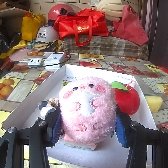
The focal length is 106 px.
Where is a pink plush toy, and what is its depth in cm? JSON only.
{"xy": [87, 112], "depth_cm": 8.4}
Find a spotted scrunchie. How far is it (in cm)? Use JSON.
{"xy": [47, 103], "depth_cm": 16.5}
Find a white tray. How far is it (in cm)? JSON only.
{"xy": [20, 108], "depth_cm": 16.5}
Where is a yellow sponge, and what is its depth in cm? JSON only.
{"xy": [153, 103], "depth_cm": 21.9}
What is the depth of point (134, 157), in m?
0.044
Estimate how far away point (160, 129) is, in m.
0.063
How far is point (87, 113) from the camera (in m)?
0.084
